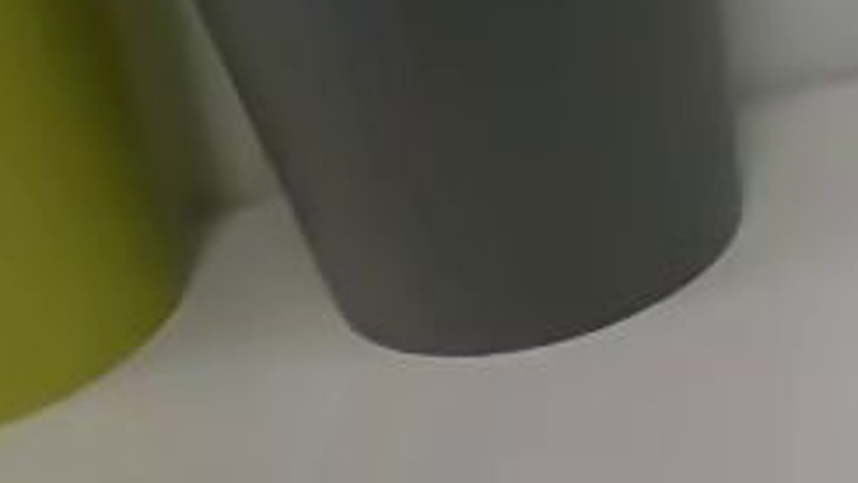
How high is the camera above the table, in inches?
9 in
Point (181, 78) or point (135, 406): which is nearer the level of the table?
point (135, 406)
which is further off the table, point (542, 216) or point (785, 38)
point (542, 216)
